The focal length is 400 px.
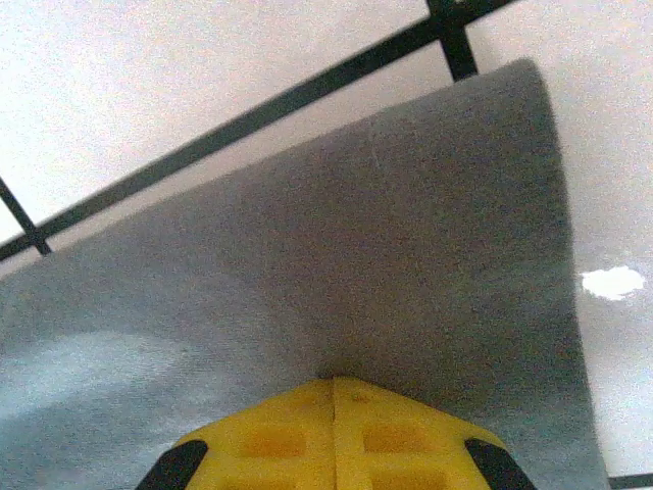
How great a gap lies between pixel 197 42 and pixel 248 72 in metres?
0.010

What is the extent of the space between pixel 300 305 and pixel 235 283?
0.046 ft

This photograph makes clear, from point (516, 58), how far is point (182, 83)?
2.24 inches

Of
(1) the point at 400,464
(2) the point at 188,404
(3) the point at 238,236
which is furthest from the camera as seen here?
(2) the point at 188,404

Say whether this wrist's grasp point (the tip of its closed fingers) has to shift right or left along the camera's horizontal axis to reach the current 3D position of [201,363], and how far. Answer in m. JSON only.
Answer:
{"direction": "left", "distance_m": 0.031}

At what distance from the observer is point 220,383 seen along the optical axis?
0.094m

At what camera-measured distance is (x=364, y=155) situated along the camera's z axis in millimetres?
69

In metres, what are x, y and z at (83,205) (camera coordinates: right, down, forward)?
(-0.054, -0.010, 0.088)

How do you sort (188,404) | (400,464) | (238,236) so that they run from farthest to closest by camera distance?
(188,404)
(238,236)
(400,464)

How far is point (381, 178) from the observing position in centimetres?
7.0

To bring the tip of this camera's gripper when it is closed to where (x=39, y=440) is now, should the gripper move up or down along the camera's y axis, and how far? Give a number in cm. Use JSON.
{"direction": "down", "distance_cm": 2.0}

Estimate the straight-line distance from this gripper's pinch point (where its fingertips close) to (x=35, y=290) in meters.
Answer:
0.074

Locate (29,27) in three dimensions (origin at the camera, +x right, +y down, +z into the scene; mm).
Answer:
(-56, -42, 75)

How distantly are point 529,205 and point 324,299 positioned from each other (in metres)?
0.041

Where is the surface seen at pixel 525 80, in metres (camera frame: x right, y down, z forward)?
(0.030, -0.026, 0.060)

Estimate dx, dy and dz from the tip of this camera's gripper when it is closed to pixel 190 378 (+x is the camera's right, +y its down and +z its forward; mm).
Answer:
(-34, -4, 2)

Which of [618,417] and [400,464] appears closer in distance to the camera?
[400,464]

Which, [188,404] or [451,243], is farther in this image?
[188,404]

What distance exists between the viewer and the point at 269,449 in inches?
2.66

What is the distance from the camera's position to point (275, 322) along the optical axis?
0.085 meters

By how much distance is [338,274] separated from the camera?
0.078 m

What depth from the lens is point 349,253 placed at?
3.01 inches

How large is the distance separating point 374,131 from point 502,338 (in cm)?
4.6

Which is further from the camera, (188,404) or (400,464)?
(188,404)

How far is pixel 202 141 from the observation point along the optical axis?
0.077m

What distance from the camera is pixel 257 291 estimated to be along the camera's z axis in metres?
0.082

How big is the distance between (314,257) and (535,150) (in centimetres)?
4.2
